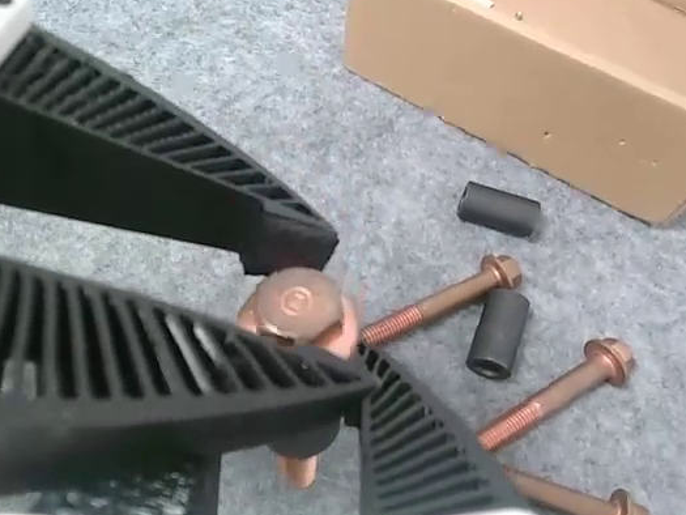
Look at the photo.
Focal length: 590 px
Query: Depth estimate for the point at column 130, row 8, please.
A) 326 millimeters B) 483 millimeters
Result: A)
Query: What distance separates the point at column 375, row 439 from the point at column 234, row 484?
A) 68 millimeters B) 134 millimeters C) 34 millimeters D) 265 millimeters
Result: B)
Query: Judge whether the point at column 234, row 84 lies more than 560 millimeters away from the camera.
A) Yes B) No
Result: B)
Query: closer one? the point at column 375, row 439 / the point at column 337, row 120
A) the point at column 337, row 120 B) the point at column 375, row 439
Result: B)
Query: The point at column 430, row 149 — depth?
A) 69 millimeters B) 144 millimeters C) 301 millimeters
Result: C)
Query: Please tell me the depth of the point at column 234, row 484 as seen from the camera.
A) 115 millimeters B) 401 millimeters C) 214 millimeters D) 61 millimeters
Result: C)
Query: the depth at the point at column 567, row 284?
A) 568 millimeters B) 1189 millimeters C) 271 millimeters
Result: C)
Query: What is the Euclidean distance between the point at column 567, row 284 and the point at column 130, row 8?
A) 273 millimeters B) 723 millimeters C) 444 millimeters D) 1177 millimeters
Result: A)
